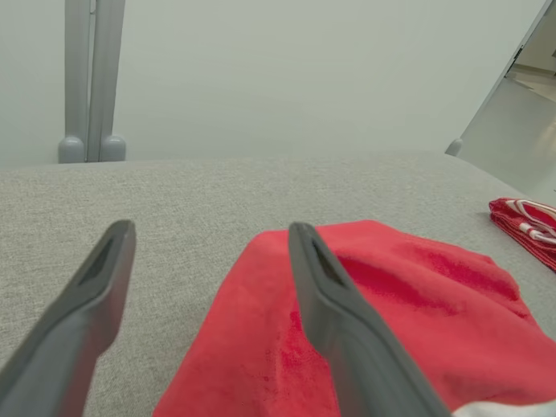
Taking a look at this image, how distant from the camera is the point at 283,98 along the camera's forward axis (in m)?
0.760

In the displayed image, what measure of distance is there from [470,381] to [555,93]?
4.485m

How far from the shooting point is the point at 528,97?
3.629 m

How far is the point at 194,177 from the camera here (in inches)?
13.93

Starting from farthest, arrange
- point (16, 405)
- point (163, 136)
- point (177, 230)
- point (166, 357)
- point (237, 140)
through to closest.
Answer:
point (237, 140)
point (163, 136)
point (177, 230)
point (166, 357)
point (16, 405)

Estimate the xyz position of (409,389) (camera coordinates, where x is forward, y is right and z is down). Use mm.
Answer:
(68, 21, 29)

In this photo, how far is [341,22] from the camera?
72.6 cm

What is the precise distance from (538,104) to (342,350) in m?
4.087

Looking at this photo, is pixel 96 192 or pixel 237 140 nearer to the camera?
pixel 96 192

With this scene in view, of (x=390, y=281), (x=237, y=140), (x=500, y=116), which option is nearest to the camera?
(x=390, y=281)

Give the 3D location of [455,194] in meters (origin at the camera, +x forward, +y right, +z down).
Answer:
(0.502, 0.202, -0.017)

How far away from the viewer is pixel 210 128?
70.8 centimetres

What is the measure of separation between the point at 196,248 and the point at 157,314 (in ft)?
0.211

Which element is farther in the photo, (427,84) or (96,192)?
(427,84)

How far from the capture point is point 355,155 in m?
0.527

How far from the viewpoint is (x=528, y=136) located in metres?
2.683

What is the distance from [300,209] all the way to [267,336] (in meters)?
0.230

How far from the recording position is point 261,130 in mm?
779

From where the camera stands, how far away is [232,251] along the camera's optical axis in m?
0.274

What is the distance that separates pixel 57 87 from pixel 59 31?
0.258 feet

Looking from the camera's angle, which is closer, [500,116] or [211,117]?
[211,117]

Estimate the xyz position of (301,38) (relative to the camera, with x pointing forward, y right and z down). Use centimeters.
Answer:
(70.1, 3.8, -29.3)

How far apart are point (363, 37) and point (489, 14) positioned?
0.339 metres
